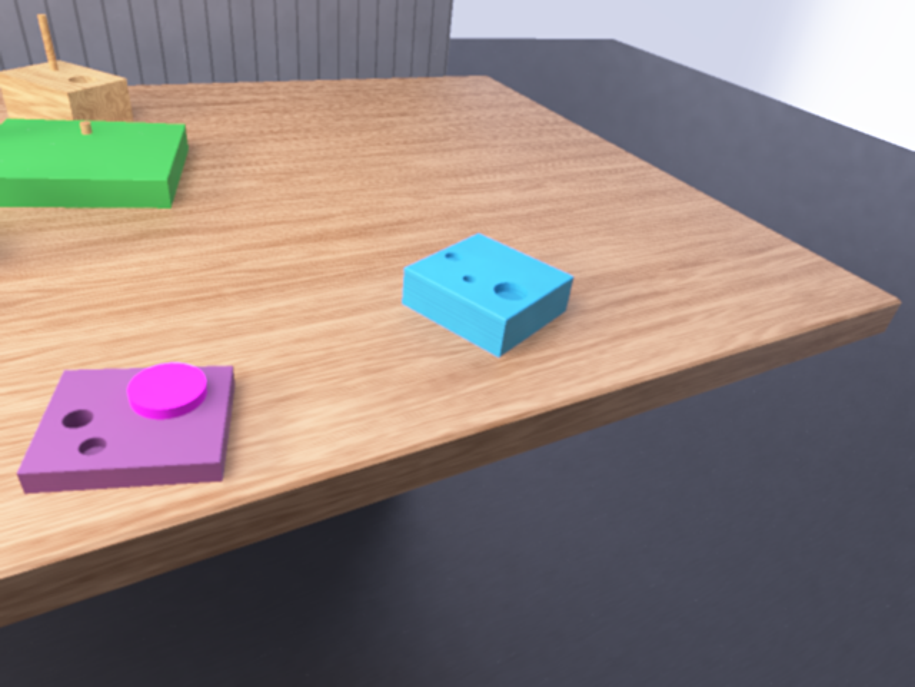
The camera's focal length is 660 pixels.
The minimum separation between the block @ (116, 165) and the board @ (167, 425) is 20.0 centimetres.
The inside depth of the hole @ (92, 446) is 0.6 centimetres.
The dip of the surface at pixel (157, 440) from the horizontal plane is 0°.
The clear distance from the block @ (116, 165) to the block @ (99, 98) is 1.9 centimetres.
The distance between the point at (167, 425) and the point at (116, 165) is 27.6 centimetres.
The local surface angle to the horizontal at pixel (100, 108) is 90°.
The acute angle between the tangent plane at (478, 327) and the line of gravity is 0°.
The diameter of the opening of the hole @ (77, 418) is 1.2 centimetres.
